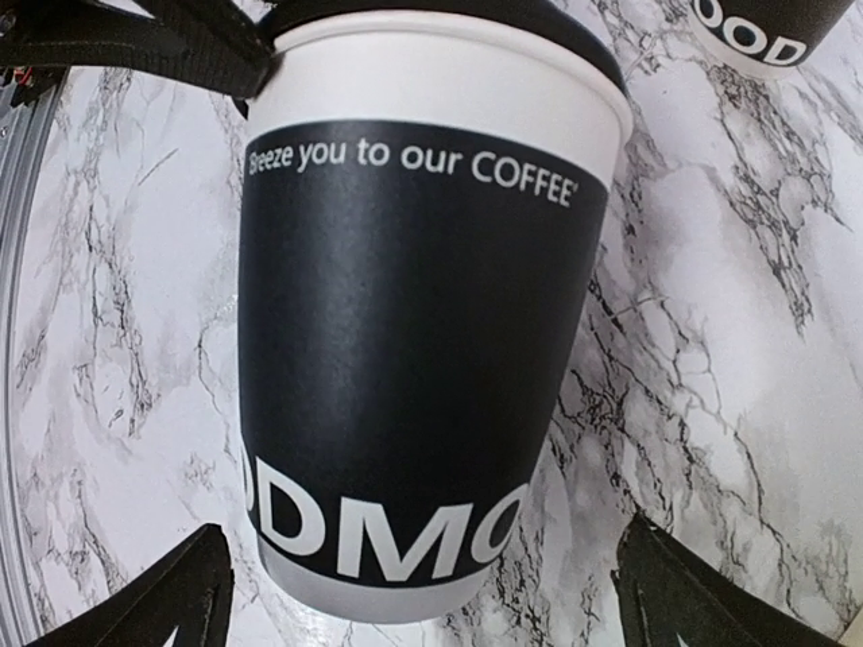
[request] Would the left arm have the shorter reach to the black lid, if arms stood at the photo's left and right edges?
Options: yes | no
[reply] no
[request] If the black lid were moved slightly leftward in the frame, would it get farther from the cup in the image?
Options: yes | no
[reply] no
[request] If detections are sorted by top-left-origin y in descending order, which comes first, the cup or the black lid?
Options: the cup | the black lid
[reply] the cup
